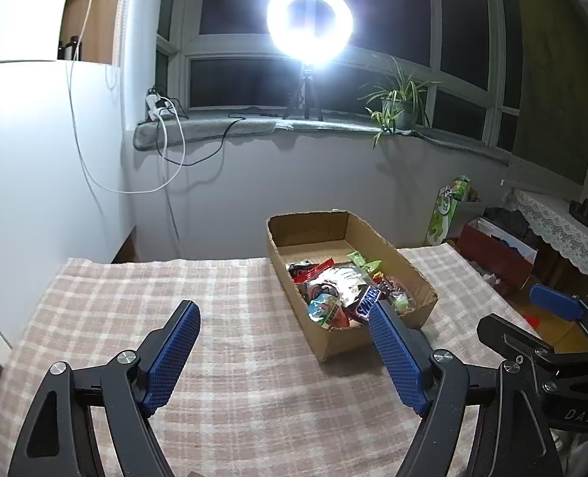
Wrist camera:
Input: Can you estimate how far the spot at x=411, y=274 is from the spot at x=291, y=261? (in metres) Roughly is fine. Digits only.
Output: 0.19
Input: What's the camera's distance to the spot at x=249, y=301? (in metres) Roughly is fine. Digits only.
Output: 0.35
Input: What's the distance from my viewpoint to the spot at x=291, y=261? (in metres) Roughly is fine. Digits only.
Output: 0.43
